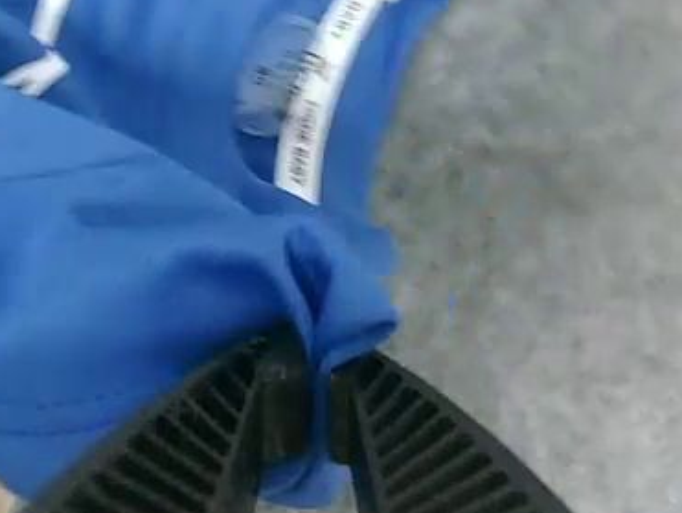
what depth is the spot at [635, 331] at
27.2 centimeters, roughly.

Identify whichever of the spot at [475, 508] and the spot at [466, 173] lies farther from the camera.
The farther one is the spot at [466, 173].

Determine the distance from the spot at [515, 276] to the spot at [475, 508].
~17.1 centimeters

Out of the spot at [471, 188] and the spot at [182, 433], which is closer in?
The spot at [182, 433] is the nearer one.

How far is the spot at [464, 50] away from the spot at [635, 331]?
About 10.9 centimeters apart.

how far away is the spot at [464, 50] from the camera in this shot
Around 24.9 centimeters.

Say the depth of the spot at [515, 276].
I'd say 26.0 centimeters.

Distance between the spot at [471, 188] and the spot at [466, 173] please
Straight line: 0.5 centimeters.

